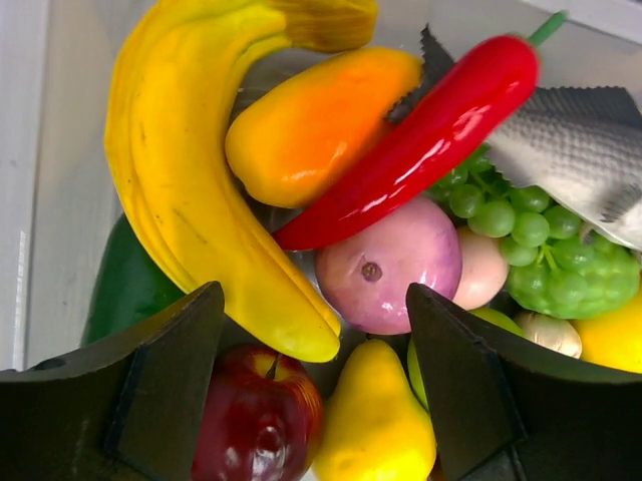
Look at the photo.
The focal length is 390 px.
Query: In terms of distance from the camera, by what margin does the yellow pear at (376, 421) exceed the banana at (171, 180)? No need to be exact. Say it as you would aloud.
Result: Sixty-eight millimetres.
Query: Judging from the image, how far is the purple onion at (386, 263) from the banana at (171, 180)? No need to be exact. Say it as you would aloud.
Result: One hundred four millimetres.
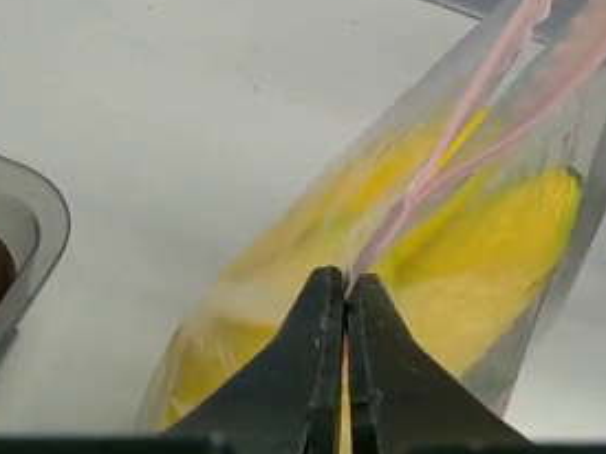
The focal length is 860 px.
Query: In terms of distance from the camera, by what margin does point (120, 177) exceed point (477, 417)? No need to be exact. Say it as you would aloud.
Result: Four hundred seventy-seven millimetres.
Query: Judging from the image, how far is point (578, 433) from point (353, 322)? No need to be exact. Say it as you would aloud.
Result: Four hundred forty-one millimetres.
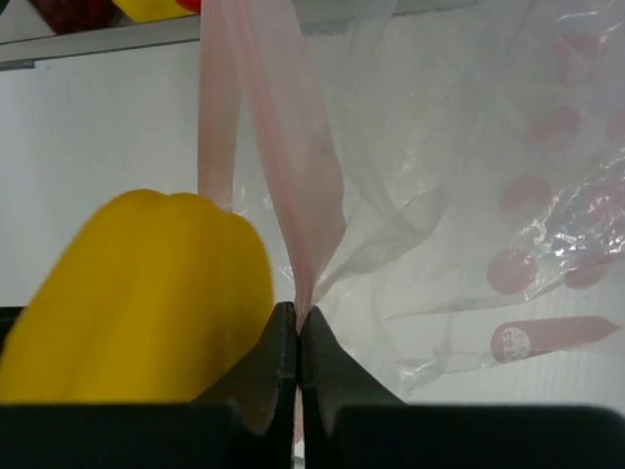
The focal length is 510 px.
Query: In terms of distance from the camera, by what margin does point (136, 69) exceed point (457, 216)? No need to be exact. Say it as you would aloud.
Result: Seventy-six millimetres.
Query: Judging from the image, how far is point (10, 135) from point (457, 216)? No need to be exact. Say it as you would aloud.
Result: Four hundred twenty-one millimetres.
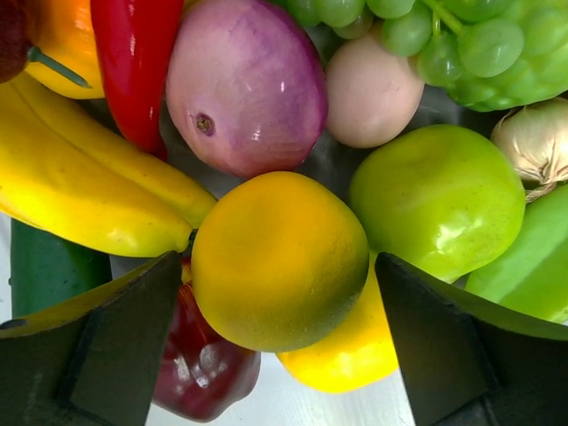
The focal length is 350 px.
Query: In terms of distance from the camera, by what margin does point (181, 405) exceed the yellow-orange fruit at (280, 262)? No need to be exact. Say it as you would aloud.
Result: Fifty-eight millimetres.
Query: Judging from the image, how far is the yellow-orange fruit at (280, 262) from point (73, 177)? No need to be exact. Say it as you would aloud.
Result: Ninety-six millimetres.
